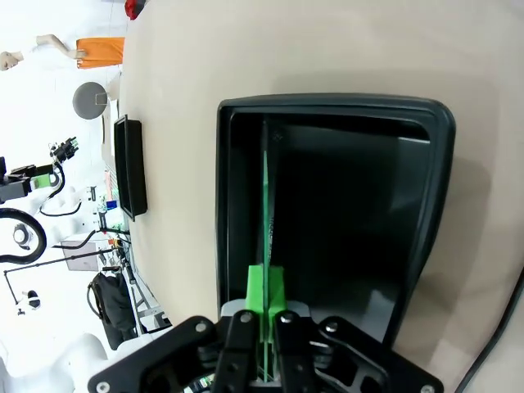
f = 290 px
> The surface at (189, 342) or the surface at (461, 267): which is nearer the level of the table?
The surface at (461, 267) is lower.
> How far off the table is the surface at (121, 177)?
Its height is 0.024 m.
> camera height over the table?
The camera is at 0.120 m.
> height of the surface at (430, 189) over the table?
It's 0.027 m up.
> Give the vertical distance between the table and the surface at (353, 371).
Its height is 0.049 m.
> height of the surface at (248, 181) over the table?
Its height is 0.015 m.
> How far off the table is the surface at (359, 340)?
Its height is 0.044 m.
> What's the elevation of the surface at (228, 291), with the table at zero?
It's 0.031 m up.
